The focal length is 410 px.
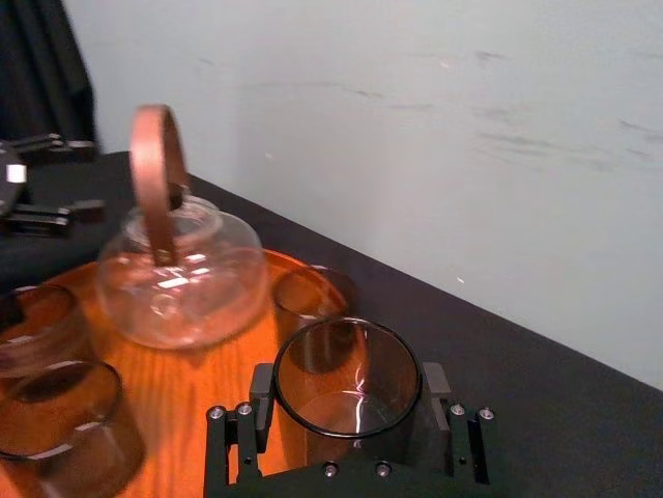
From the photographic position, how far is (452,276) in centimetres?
41.7

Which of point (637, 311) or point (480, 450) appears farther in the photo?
point (637, 311)

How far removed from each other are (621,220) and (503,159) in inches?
3.83

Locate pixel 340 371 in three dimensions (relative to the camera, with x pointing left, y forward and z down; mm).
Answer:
(-3, 203, 58)

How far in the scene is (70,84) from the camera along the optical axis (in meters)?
0.83

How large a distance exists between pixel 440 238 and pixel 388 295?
0.253 feet

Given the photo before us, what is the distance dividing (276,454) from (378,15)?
0.37 metres

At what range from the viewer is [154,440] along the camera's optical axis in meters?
0.27

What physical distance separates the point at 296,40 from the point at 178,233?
0.26m

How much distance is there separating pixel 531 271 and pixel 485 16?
21.1 cm

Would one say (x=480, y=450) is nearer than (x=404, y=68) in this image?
Yes

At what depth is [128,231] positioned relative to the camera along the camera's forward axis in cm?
32.6

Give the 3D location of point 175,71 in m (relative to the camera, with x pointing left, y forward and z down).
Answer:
(0.244, 0.624, -0.284)

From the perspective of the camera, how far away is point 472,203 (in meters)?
0.37

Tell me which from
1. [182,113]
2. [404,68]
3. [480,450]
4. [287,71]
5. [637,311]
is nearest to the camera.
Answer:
[480,450]

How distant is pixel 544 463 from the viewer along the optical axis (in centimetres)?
26.0

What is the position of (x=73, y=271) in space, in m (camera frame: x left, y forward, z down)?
(0.263, 0.408, 0.016)

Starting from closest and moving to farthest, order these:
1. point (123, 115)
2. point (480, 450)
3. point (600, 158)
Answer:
1. point (480, 450)
2. point (600, 158)
3. point (123, 115)

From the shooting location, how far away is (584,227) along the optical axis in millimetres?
315

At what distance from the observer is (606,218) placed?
0.30 metres

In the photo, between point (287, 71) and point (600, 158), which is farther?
point (287, 71)

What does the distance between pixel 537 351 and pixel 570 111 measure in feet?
0.64

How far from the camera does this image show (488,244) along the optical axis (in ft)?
1.23
